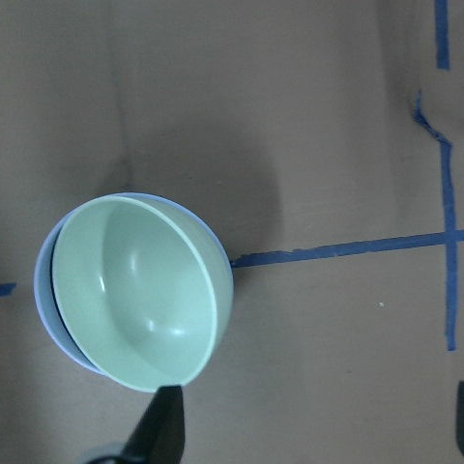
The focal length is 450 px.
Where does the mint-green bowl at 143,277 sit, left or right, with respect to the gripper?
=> left
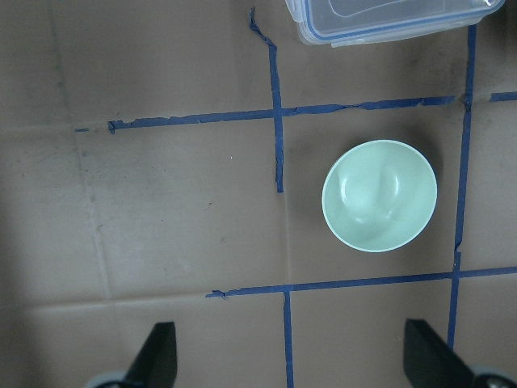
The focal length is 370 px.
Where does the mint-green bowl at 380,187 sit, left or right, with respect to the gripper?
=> right
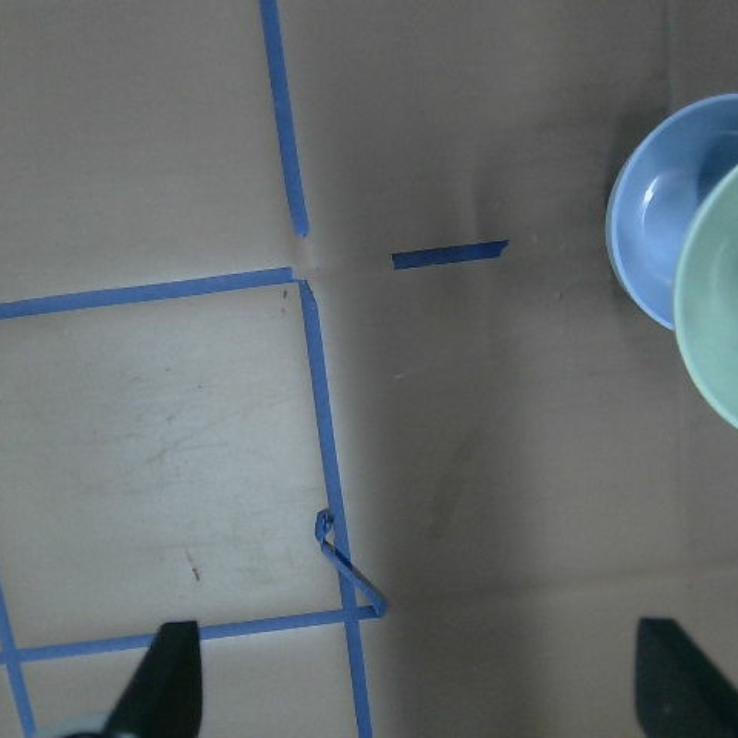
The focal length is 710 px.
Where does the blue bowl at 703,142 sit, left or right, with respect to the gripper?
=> right
